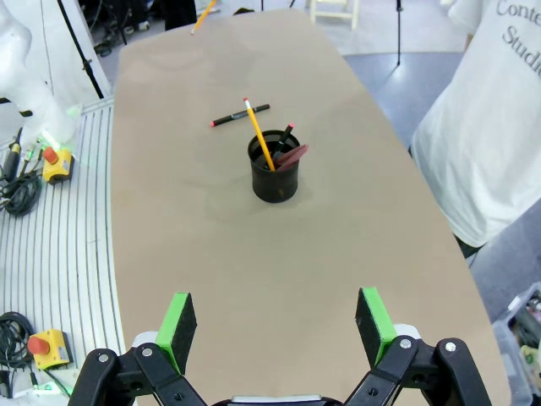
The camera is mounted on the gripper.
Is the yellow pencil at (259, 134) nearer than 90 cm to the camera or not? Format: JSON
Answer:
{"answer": true}
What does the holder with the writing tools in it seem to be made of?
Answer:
It looks like it's made of black metal mesh.
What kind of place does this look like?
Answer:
A robotics lab or workshop
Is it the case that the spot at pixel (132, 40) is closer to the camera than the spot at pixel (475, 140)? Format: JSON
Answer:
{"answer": false}
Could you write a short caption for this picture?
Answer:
A robot gripper faces a black cup of pens and pencils on a tan tabletop.
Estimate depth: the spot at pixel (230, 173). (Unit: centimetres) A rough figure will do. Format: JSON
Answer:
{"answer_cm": 57}
